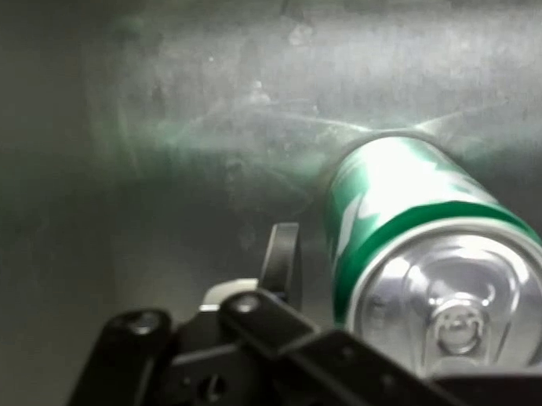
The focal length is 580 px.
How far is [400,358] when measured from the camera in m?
0.139

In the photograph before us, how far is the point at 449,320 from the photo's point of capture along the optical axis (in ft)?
0.437

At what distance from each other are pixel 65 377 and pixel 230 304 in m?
0.091

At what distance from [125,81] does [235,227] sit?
70 millimetres

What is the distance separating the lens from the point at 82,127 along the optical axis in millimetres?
206

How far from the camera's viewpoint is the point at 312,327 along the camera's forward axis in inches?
4.24

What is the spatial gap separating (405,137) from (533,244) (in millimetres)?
99

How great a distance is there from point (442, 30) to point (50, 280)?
159mm

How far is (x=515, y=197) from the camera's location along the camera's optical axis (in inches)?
8.89

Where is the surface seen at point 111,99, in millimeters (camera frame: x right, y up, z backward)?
(-59, 39, -224)

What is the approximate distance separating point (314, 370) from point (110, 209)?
160 mm

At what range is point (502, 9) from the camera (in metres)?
0.207

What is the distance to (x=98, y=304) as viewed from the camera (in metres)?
0.215

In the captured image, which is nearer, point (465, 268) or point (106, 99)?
point (465, 268)

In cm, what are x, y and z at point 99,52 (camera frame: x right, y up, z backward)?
(-6.1, 5.5, -21.8)

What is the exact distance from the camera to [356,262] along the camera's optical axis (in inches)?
5.55

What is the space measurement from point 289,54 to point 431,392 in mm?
160

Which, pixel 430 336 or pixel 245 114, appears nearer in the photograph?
pixel 430 336

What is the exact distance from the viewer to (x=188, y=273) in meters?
0.243

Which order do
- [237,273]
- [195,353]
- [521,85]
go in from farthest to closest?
[237,273] → [521,85] → [195,353]

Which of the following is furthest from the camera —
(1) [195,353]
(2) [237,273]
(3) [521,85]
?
(2) [237,273]

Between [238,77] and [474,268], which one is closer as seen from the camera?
[474,268]

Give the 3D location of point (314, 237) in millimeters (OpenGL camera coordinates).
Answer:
(18, -14, -236)
